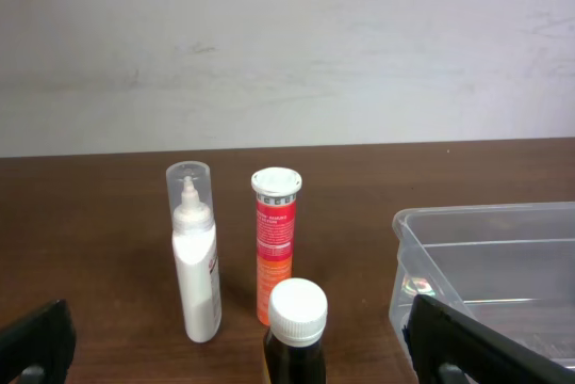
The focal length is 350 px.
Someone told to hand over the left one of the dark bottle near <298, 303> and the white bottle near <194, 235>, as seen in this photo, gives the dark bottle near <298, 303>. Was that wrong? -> yes
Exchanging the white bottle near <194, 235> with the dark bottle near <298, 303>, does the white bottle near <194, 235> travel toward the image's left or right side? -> right
